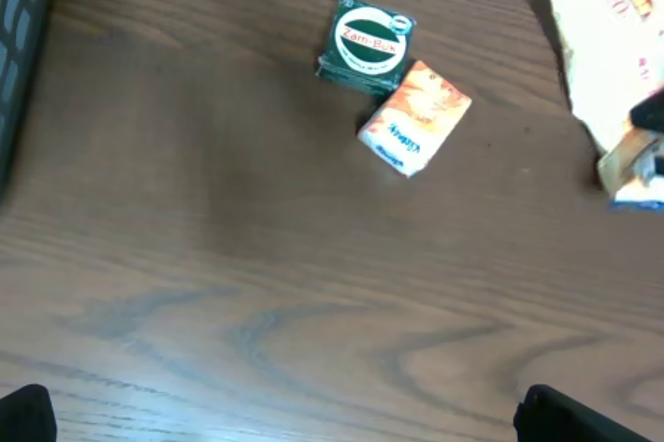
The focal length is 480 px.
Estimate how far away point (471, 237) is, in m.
0.381
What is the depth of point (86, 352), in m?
0.339
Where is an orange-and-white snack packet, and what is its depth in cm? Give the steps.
Pixel: (404, 133)
Edges: (384, 159), (446, 80)
Size in pixels = √((446 − 384)² + (159 − 80)²) = 100 px
Actual size ≈ 7.6 cm
Depth = focal length × actual size ÷ size in pixels = 480 × 7.6 ÷ 100 = 36.5 cm
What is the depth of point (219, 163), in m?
0.367
